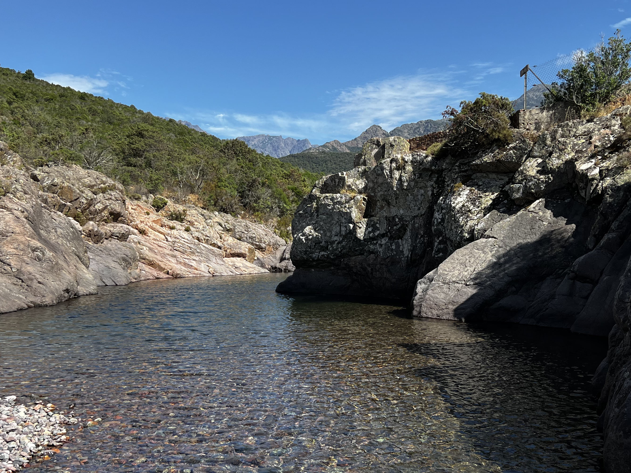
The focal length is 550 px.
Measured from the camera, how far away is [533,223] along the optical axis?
26.7 m

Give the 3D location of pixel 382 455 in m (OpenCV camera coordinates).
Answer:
(1.26, 4.08, 10.04)

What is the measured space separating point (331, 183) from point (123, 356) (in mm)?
26150

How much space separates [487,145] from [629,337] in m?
22.2

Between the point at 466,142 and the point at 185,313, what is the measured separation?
61.8 feet

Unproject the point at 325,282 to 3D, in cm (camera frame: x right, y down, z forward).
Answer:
(82, 344, 4084)

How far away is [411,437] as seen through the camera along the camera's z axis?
1086cm

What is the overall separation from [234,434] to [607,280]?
16517mm

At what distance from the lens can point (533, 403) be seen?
42.0 feet

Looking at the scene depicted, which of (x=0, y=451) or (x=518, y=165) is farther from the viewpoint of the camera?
(x=518, y=165)

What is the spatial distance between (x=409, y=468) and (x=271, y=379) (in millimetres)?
6791

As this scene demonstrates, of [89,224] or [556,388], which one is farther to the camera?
[89,224]

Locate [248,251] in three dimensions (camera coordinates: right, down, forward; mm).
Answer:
(-7927, 1837, 66726)

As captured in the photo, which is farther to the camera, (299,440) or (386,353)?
(386,353)

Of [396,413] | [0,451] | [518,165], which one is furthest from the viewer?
[518,165]

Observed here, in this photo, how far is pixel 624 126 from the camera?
25479 millimetres

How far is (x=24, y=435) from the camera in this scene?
10698 millimetres

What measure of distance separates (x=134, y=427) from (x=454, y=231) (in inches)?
898

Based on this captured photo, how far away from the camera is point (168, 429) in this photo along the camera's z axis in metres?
11.5

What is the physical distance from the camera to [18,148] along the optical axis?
58378mm

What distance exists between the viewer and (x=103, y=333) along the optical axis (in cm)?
2253

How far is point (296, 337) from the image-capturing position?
22394 mm

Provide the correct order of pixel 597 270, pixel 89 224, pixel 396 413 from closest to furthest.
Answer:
1. pixel 396 413
2. pixel 597 270
3. pixel 89 224
